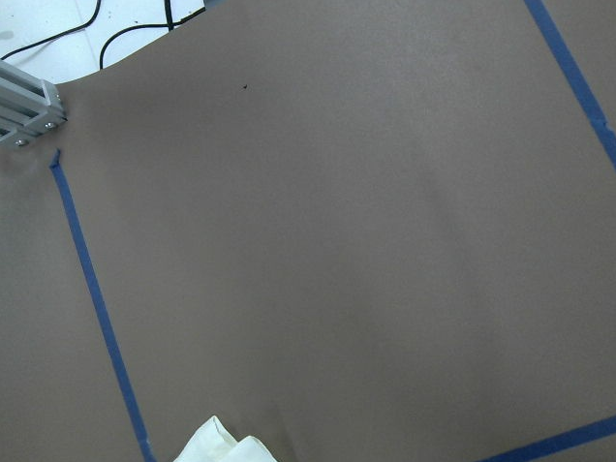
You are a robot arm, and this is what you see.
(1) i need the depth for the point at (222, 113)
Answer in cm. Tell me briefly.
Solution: About 36.5 cm from the camera.
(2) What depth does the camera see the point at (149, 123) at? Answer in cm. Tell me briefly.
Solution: 38.1 cm from the camera.
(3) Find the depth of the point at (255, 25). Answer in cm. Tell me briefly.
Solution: I'd estimate 36.6 cm.
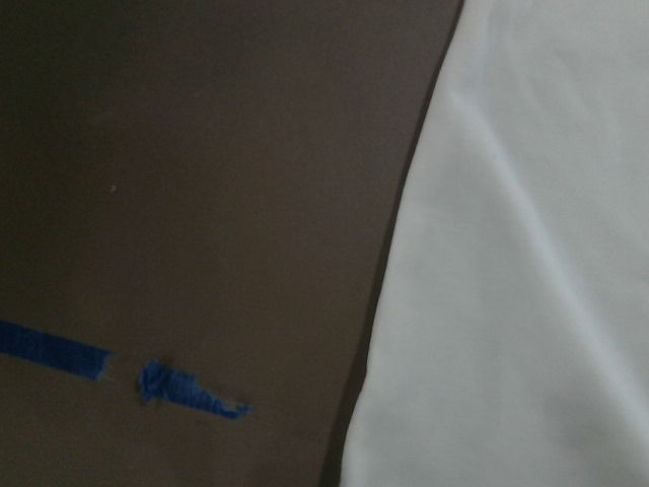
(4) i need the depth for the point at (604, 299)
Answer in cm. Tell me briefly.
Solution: About 16.5 cm from the camera.
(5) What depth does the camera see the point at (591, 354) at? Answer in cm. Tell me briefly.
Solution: 16.5 cm from the camera.
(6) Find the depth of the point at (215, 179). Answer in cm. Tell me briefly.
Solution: I'd estimate 16.0 cm.
